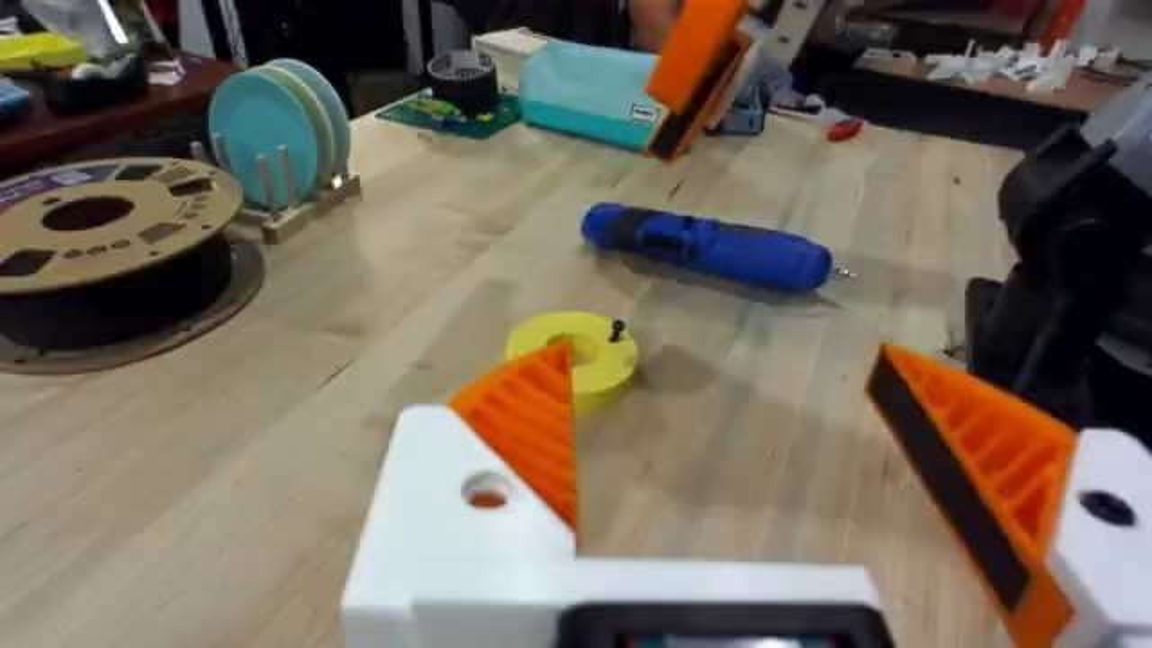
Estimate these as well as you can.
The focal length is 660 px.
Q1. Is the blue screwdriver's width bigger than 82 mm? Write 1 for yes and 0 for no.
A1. 0

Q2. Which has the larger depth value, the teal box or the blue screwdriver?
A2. the teal box

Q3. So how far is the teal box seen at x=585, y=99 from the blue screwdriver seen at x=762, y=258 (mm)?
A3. 367 mm

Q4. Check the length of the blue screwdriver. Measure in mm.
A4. 233 mm

